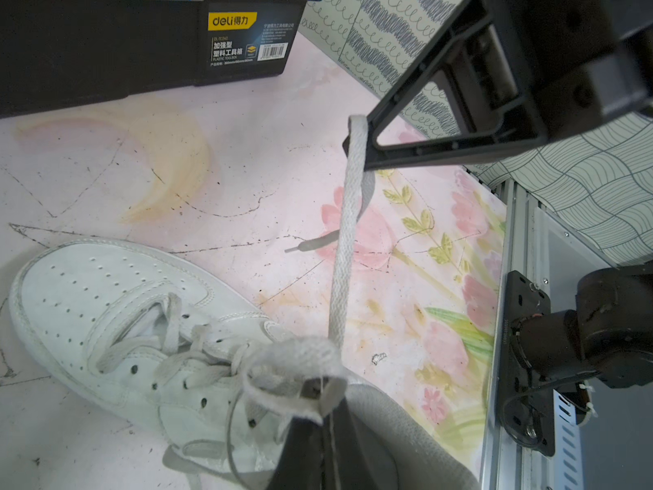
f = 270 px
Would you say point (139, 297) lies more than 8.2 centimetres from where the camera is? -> Yes
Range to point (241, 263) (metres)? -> 0.254 metres
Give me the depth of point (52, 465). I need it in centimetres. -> 16.1 centimetres
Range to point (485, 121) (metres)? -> 0.124 metres
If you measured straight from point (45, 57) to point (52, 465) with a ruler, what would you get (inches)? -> 10.3 inches
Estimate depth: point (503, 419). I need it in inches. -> 11.5 inches
